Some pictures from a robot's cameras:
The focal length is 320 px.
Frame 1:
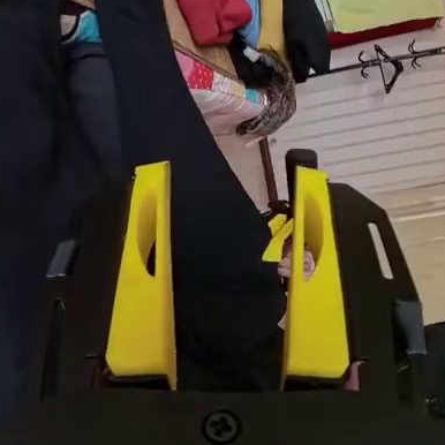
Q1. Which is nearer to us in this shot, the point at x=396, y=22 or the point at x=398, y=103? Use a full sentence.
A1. Of the point at x=396, y=22 and the point at x=398, y=103, the one in front from the camera's view is the point at x=396, y=22.

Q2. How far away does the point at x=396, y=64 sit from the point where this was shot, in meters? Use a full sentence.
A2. The range from the camera to the point at x=396, y=64 is 2.09 m.

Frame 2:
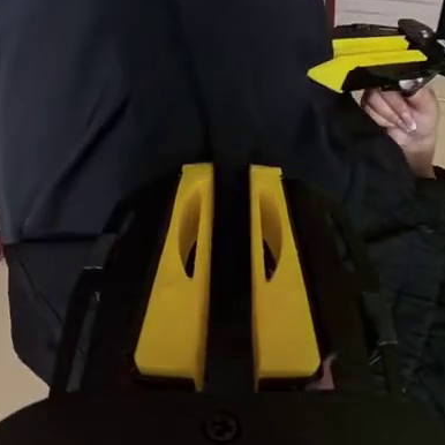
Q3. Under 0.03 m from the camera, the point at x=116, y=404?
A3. no

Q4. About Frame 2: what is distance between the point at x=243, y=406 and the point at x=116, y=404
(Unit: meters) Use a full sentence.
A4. Between the point at x=243, y=406 and the point at x=116, y=404, the distance is 0.02 m.

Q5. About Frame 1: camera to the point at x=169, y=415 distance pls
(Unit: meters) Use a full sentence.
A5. The distance between the lens and the point at x=169, y=415 is 0.05 m.

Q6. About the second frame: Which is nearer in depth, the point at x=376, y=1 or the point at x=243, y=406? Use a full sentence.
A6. Of the point at x=376, y=1 and the point at x=243, y=406, nearest the camera position is the point at x=243, y=406.

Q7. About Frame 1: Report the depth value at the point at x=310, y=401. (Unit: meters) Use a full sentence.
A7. Looking through the camera, the point at x=310, y=401 is about 0.05 m away.

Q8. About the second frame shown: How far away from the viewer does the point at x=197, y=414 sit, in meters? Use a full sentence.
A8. The z-distance from the camera to the point at x=197, y=414 is 0.05 m.

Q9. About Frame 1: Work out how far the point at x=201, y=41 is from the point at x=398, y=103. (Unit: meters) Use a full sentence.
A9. In the real scene, the point at x=201, y=41 and the point at x=398, y=103 are separated by 2.28 m, point to point.

